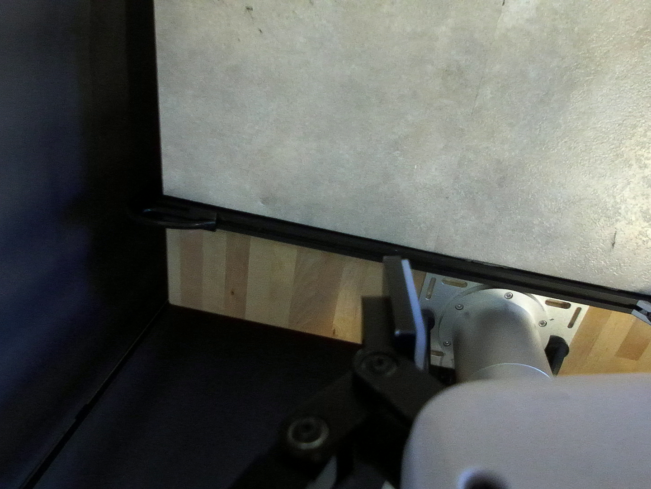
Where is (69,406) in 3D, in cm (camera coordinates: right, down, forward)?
(-40.3, 25.7, 76.5)

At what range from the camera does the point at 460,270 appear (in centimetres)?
50.9

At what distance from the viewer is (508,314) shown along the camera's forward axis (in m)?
0.494

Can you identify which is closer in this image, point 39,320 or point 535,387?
point 535,387

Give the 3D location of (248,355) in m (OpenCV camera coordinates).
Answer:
(-0.149, 0.216, 0.926)

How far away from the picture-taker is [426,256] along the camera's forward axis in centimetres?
51.5

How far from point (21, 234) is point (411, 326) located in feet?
1.842

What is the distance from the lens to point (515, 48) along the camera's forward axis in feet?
1.343

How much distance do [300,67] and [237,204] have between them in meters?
0.163

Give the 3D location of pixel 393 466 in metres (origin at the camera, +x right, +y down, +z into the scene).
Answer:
(0.015, 0.049, 0.103)

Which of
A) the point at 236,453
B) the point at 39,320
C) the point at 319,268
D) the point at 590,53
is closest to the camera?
the point at 590,53

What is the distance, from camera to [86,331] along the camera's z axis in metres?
0.743

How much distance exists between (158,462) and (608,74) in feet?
2.568

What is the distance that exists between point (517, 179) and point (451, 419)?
0.435m

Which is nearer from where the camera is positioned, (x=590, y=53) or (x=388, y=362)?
(x=388, y=362)

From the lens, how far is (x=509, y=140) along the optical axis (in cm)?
44.6

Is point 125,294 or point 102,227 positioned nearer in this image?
point 102,227

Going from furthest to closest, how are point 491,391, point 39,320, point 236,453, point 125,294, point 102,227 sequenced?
point 125,294, point 236,453, point 102,227, point 39,320, point 491,391

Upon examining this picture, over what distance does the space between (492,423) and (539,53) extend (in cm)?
42.0

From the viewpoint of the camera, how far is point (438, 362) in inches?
23.08

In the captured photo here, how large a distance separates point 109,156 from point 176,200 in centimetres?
19.0

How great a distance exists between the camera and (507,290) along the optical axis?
51.8 centimetres

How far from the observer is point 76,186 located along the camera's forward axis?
61.0 centimetres
